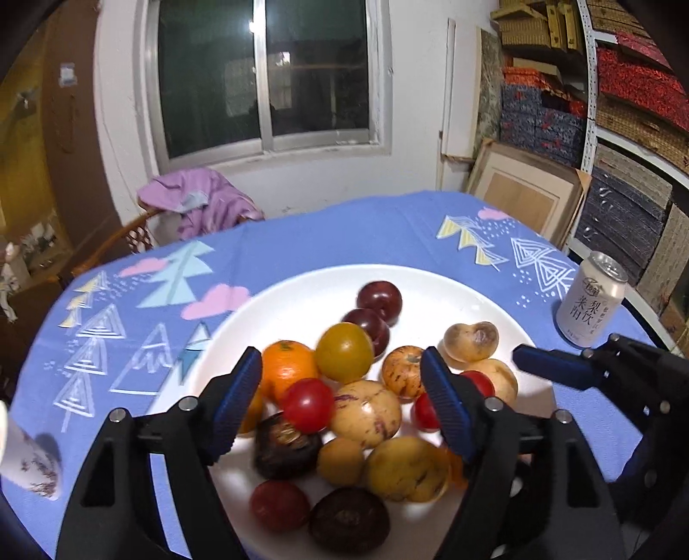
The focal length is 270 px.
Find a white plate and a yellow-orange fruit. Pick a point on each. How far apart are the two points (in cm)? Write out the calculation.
White plate: at (301, 284), depth ≈ 24.1 cm
Yellow-orange fruit: at (344, 353), depth ≈ 15.1 cm
Gap across the image ≈ 5.5 cm
Depth gap = 24.1 − 15.1 = 9.0 cm
Distance = √(gap across the image² + depth gap²) = √(5.5² + 9.0²) = 10.5 cm
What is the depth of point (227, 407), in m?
0.07
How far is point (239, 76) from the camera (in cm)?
87.9
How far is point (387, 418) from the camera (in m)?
0.13
